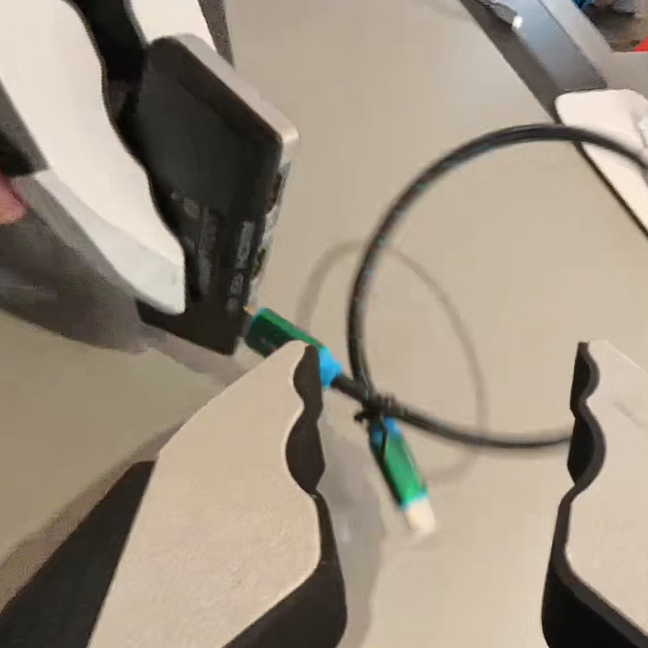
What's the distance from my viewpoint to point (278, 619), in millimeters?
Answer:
Roughly 67 mm.
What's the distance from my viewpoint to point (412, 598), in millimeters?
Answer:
Roughly 204 mm.
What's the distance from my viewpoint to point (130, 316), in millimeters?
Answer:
Roughly 237 mm.
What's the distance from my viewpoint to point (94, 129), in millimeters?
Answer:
Roughly 164 mm.
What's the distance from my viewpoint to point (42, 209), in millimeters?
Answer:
Roughly 166 mm.
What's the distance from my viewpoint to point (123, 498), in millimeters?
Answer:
Roughly 90 mm.
